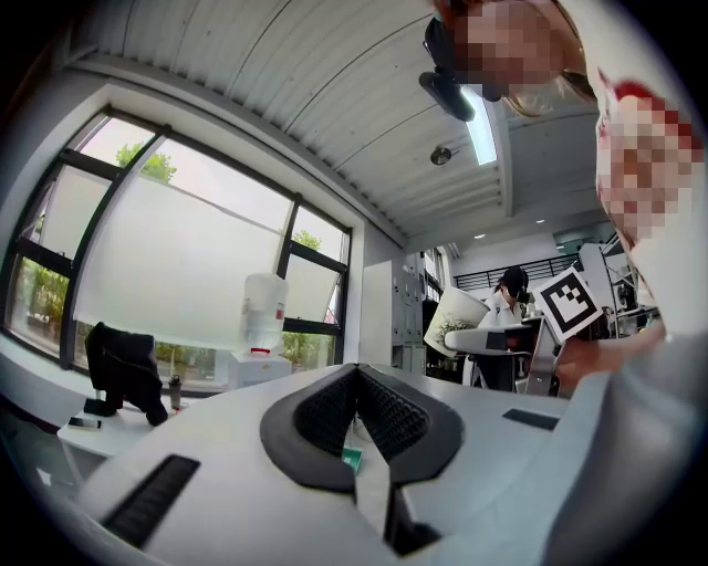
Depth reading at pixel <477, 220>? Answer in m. About 2.3 meters
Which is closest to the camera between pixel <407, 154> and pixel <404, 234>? Pixel <407, 154>
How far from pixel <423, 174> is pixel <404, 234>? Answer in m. About 1.4 meters
